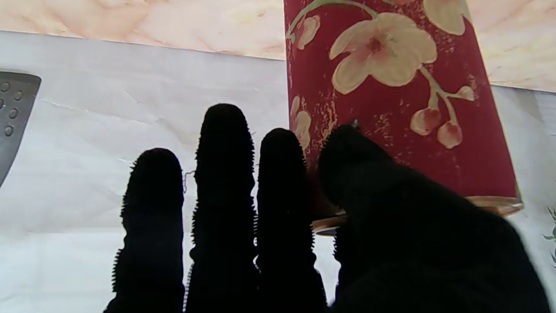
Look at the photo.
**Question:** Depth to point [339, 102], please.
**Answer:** 12.0 centimetres

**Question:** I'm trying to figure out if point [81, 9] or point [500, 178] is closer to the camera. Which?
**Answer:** point [500, 178]

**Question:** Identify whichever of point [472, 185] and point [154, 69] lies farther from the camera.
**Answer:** point [154, 69]

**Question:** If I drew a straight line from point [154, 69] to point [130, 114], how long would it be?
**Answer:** 6.1 centimetres

